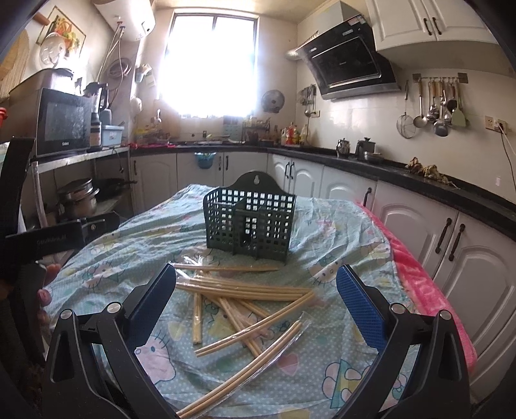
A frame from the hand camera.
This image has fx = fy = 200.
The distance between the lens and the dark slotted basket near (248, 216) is 0.367 meters.
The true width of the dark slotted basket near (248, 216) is 0.174 meters.
